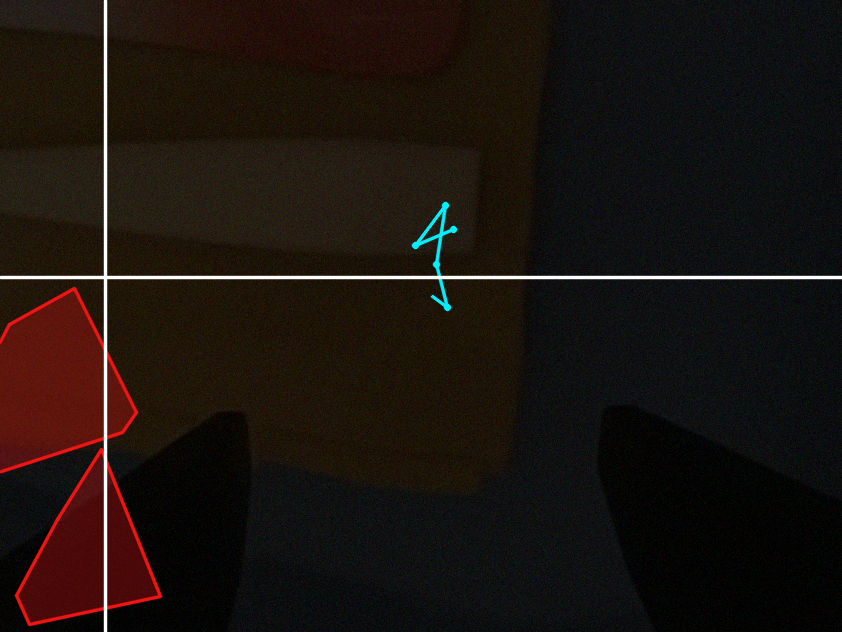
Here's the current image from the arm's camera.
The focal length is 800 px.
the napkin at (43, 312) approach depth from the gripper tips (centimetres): 5
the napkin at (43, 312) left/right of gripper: left
